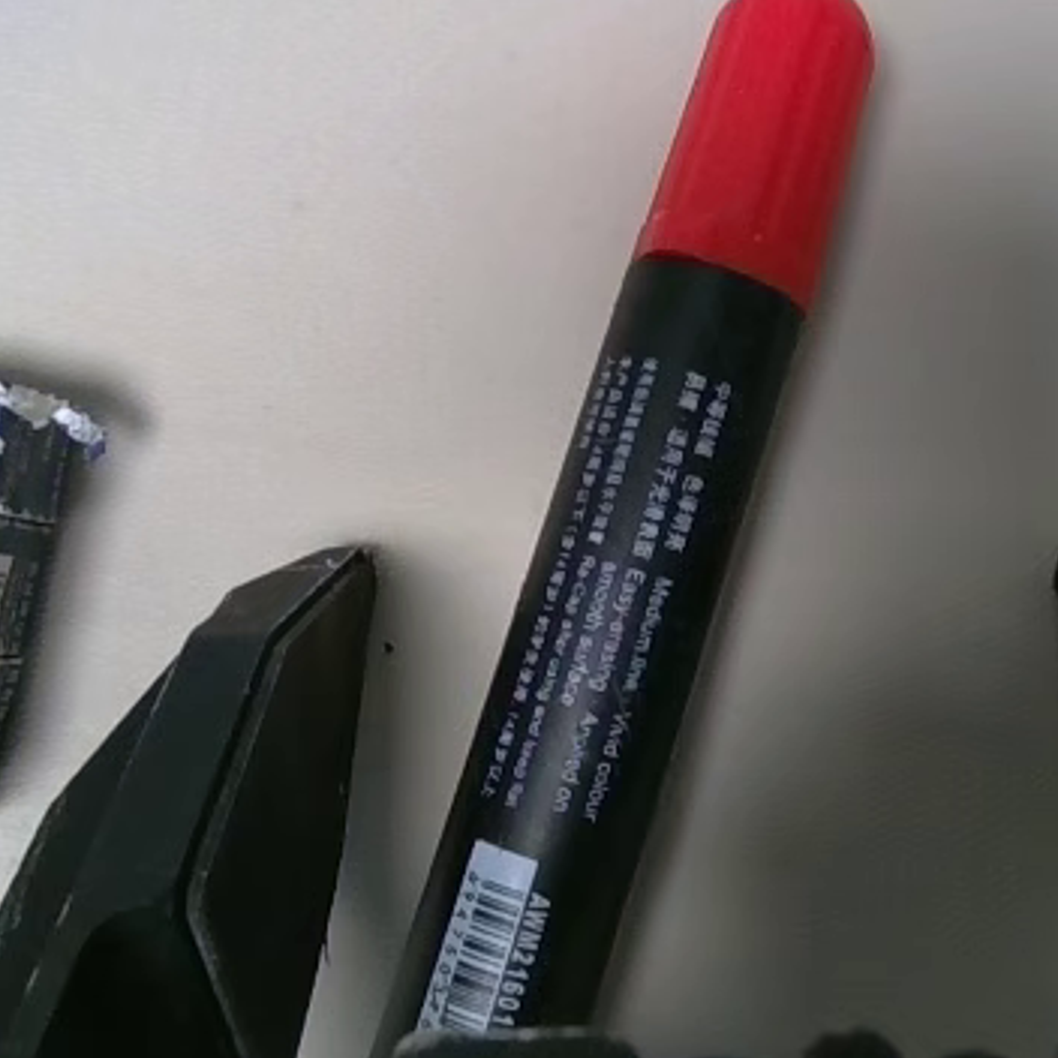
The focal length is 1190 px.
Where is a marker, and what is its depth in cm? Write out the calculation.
Location: (665, 470)
Endpoints: (523, 589), (700, 646)
Size in the image = sqrt((700 - 523)^2 + (646 - 589)^2) = 186 px
Actual size: about 1.7 cm
Distance = focal length * actual size / size in the image = 1190 * 1.7 / 186 = 10.9 cm
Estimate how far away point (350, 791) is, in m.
0.121
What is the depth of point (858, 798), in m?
0.122
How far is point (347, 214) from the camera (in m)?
0.124
